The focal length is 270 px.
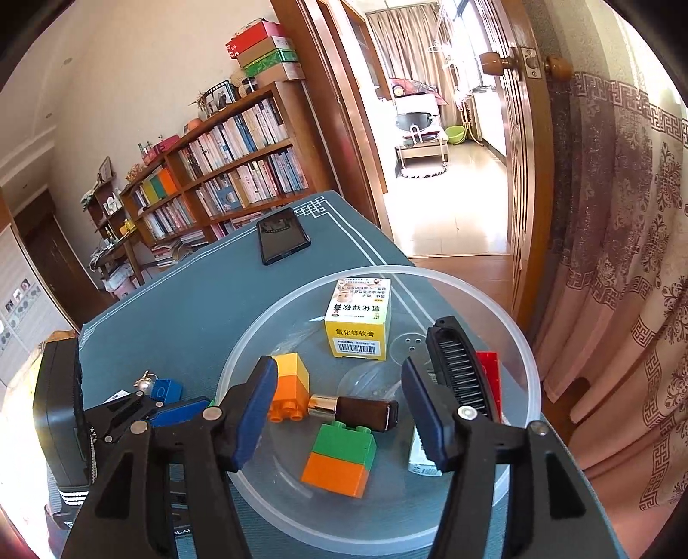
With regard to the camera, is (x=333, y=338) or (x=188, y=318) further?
(x=188, y=318)

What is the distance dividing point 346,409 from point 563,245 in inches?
24.65

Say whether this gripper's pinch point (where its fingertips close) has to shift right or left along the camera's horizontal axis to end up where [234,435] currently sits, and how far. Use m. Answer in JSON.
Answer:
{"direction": "left", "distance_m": 0.033}

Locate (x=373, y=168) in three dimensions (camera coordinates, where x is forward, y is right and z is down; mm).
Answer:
(1313, 187, -681)

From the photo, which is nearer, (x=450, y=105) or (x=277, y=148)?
(x=277, y=148)

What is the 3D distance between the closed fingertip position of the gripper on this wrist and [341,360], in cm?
8.5

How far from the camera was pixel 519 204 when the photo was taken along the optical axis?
66.0 cm

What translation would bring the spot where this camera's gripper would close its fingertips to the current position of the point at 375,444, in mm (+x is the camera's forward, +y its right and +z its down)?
(13, 21, 55)

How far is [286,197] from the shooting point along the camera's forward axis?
116.8 centimetres

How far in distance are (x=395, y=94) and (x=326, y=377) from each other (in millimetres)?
4837

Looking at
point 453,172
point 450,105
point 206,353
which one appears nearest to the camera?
point 206,353

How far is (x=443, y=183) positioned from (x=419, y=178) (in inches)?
13.60

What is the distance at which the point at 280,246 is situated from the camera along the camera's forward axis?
390 mm

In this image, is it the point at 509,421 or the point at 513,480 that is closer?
the point at 513,480

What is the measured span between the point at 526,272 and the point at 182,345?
2.152 feet

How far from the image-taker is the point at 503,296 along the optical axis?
3.617ft

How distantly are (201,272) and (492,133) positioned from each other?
3.857 metres

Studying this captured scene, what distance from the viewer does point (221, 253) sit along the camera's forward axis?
46.5 centimetres

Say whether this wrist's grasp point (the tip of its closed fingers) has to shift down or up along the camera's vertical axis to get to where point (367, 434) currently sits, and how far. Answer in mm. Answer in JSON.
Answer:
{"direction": "down", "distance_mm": 43}

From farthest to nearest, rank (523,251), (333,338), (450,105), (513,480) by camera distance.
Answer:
(450,105), (523,251), (333,338), (513,480)

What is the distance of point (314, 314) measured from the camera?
0.242m

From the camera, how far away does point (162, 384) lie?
232 millimetres

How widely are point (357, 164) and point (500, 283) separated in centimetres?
92.6

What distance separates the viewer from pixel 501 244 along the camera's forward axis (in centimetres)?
141.3

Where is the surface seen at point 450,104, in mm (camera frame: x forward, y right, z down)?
(3252, 1846, -3125)

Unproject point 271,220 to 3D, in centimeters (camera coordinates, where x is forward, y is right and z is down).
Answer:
(47.5, -12.8, -13.9)

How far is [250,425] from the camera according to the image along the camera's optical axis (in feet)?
0.259
